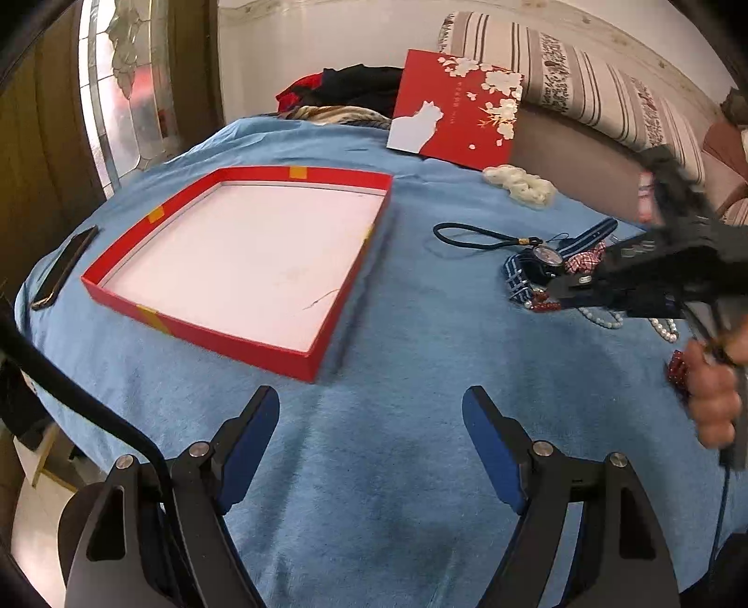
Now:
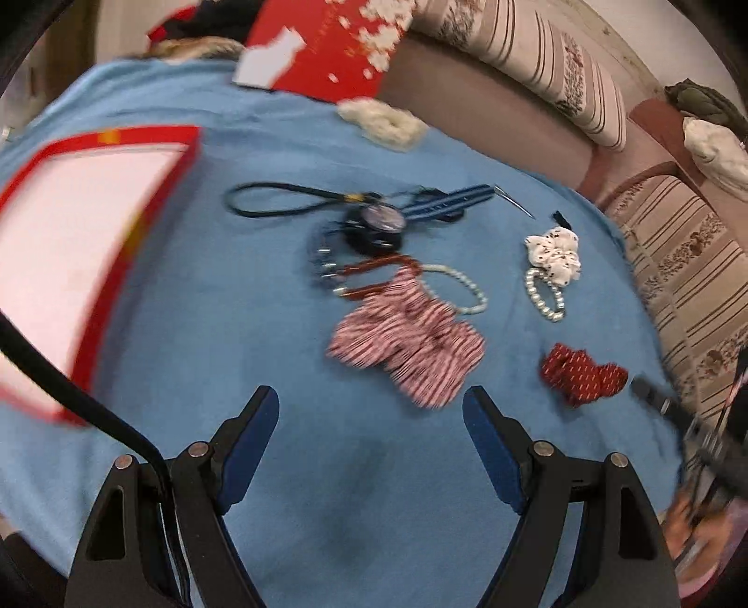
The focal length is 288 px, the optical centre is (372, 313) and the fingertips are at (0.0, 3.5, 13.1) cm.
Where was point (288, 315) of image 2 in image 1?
[498, 322]
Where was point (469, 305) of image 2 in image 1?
[610, 322]
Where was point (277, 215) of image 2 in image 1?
[476, 248]
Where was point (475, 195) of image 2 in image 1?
[603, 229]
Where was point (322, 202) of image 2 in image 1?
[501, 242]
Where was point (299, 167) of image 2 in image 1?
[474, 216]
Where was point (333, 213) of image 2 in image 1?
[510, 252]
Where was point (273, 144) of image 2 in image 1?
[445, 197]
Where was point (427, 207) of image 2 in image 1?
[572, 247]
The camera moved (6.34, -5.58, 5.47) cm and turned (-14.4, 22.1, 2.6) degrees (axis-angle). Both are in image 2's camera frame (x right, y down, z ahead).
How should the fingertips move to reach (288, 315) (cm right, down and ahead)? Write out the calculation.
Match in image 1: (498, 322)
Lens distortion: too large to triangulate
Estimated depth ~ 17.3 cm
Right of the camera ~ -5.2 cm
Down from the camera ~ 0.2 cm
From the fingertips = (right, down, depth) - fingertips = (-5.2, 0.2, 17.3) - (0.0, 3.5, 13.1) = (-5.2, -3.3, 4.2) cm
Between the fingers? no
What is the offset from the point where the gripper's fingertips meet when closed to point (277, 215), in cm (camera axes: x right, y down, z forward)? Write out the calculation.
Match in image 1: (476, 248)
Lens distortion: too large to triangulate
Estimated depth ~ 20.9 cm
Right of the camera ~ -7.4 cm
Down from the camera ~ -7.6 cm
From the fingertips = (right, down, depth) - fingertips = (-7.4, -7.6, 20.9) - (0.0, 3.5, 13.1) = (-7.4, -11.1, 7.8) cm
Between the fingers? no
